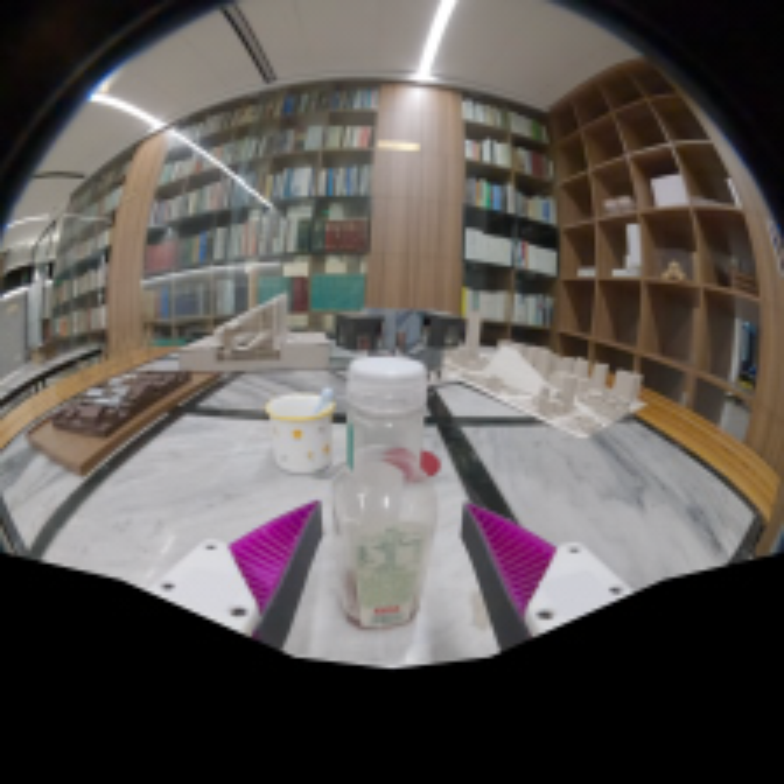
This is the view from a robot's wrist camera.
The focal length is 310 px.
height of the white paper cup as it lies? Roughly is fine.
9 cm

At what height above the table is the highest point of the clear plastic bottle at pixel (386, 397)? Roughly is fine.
20 cm

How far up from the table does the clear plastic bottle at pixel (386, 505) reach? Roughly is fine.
16 cm

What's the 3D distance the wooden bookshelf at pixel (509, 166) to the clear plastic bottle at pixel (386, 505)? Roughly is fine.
294 cm

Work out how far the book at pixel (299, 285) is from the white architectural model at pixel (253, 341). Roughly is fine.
152 cm

